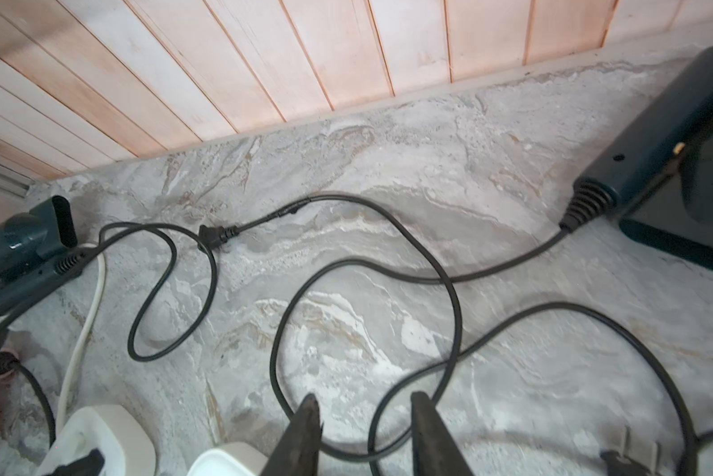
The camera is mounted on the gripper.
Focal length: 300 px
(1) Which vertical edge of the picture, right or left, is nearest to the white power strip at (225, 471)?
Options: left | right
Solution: left
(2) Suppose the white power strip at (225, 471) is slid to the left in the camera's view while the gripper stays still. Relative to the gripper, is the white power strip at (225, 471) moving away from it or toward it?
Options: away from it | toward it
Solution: away from it
